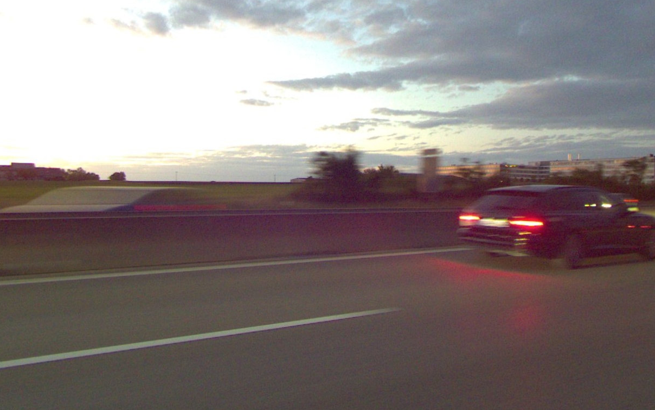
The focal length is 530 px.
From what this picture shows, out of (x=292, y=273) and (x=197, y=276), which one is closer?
(x=197, y=276)

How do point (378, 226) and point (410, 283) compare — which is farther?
point (378, 226)

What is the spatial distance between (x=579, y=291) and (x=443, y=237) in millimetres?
1986

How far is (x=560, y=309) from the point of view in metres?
6.87

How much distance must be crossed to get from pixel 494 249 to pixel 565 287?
1.11m

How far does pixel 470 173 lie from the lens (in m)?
51.3

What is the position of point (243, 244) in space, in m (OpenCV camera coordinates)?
(-1.60, 0.72, 10.03)

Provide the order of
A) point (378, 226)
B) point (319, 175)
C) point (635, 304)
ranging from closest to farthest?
point (635, 304) < point (378, 226) < point (319, 175)

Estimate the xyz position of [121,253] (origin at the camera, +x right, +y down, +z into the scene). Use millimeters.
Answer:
(-3419, 782, 8583)

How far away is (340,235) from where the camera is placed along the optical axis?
11436 mm

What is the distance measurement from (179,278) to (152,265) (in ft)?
3.23

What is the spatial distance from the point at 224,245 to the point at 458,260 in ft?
13.4

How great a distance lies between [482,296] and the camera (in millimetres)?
7401

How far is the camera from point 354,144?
141 ft

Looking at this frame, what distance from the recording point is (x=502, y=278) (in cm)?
872

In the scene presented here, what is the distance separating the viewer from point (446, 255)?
863 centimetres

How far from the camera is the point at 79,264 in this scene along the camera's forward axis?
8.15 meters

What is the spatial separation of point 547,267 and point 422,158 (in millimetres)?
34917

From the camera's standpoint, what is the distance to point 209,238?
9.62m

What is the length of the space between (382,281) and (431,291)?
0.84m

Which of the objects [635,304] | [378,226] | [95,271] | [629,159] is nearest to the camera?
[635,304]

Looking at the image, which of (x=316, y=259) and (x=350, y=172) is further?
(x=350, y=172)

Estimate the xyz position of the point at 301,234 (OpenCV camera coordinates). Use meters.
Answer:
(-0.54, 0.58, 10.81)
